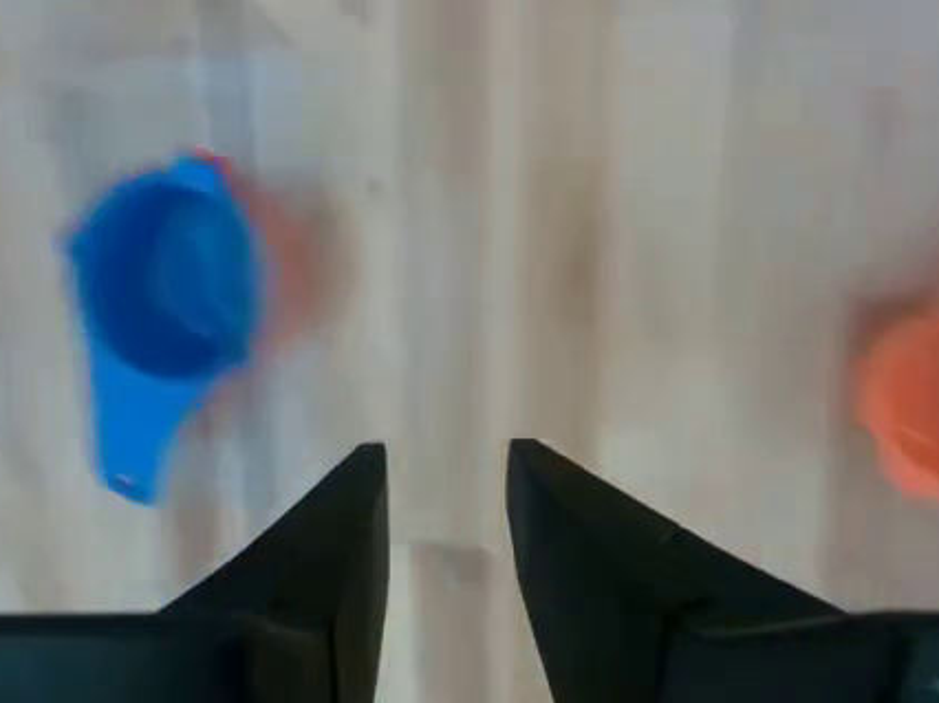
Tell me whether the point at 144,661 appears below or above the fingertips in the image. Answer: Below.
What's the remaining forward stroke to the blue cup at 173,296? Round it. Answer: 19 cm.
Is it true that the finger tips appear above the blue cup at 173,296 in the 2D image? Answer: No.
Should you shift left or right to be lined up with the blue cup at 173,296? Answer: Left.
